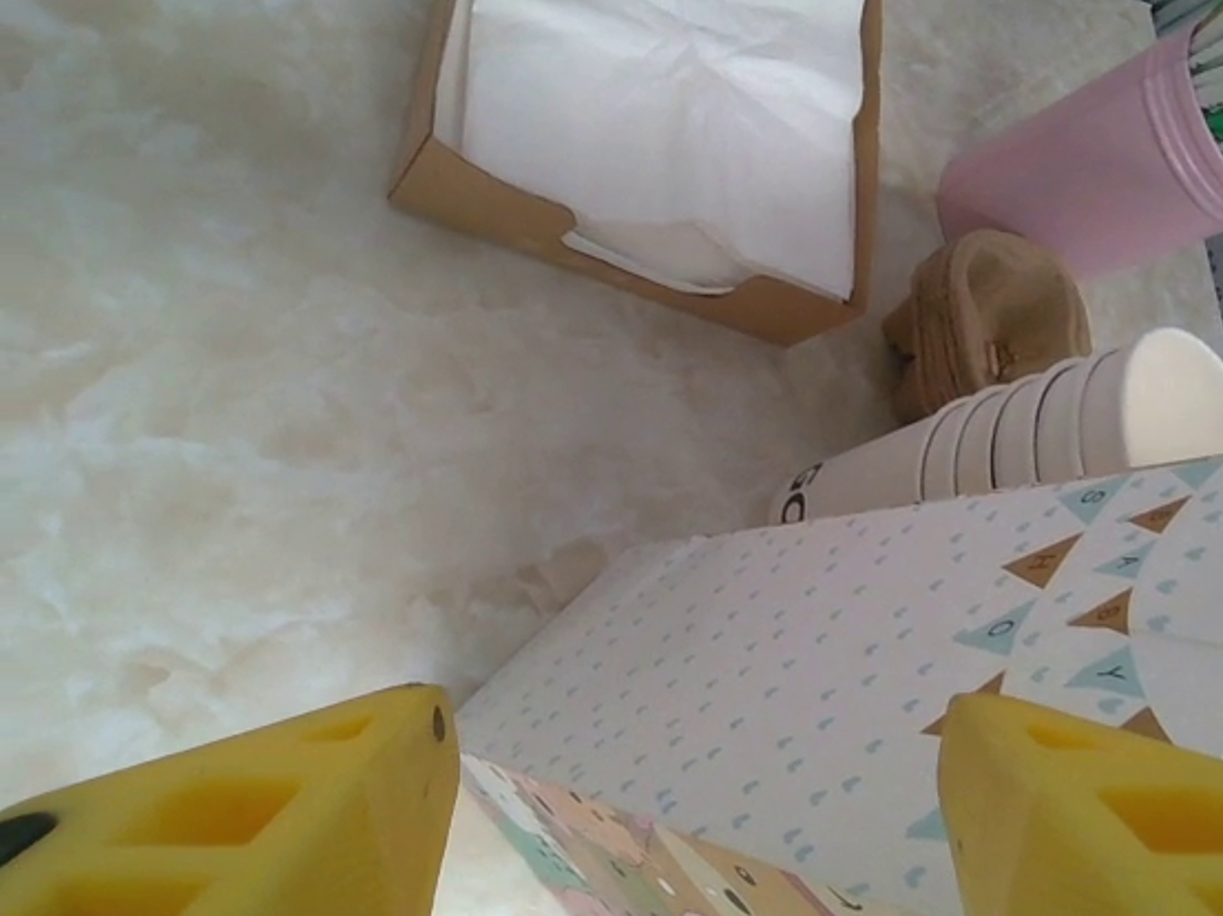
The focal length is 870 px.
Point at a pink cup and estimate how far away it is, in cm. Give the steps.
Location: (1117, 175)
Endpoints: (1053, 106), (1134, 263)
Size in pixels = √((1134 - 1053)² + (263 - 106)²) = 177 px
Actual size ≈ 9.8 cm
Distance from the camera = focal length × actual size / size in pixels = 870 × 9.8 / 177 = 48.2 cm
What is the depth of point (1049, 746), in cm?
7.7
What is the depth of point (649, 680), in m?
0.235
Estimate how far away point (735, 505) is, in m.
0.408
